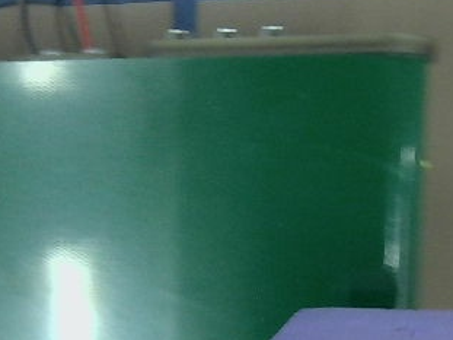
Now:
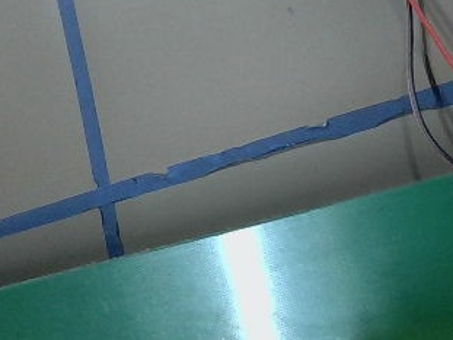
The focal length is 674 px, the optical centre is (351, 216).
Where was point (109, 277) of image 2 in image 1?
out of view
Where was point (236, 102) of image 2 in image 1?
out of view
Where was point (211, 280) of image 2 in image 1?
out of view
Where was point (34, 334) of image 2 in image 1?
out of view
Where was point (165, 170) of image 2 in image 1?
out of view
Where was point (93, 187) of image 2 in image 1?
out of view
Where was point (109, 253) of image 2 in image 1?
out of view
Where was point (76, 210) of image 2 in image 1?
out of view
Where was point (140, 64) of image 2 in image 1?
out of view
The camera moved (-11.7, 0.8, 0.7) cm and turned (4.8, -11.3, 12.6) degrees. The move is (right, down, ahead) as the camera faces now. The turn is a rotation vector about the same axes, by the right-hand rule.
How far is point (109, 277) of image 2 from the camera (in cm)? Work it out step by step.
Match in image 1: out of view, so can't triangulate
Depth ~ 27.1 cm
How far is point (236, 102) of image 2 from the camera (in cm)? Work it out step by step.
Match in image 1: out of view, so can't triangulate
Depth ~ 33.3 cm
